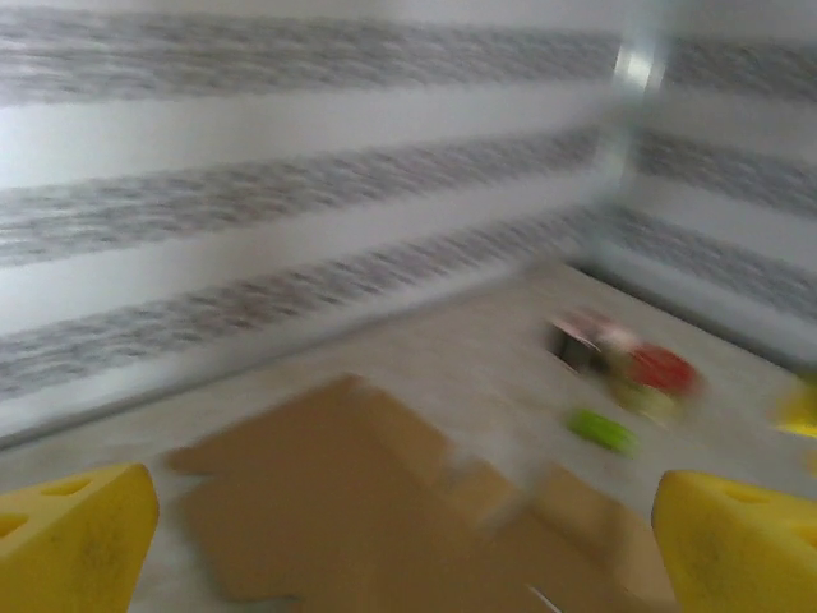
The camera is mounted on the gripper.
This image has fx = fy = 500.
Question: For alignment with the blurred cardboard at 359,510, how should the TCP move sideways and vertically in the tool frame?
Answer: Roughly 1.5 in left and 10.9 in down.

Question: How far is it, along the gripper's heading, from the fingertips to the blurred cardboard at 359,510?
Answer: About 9.8 in, forward only.

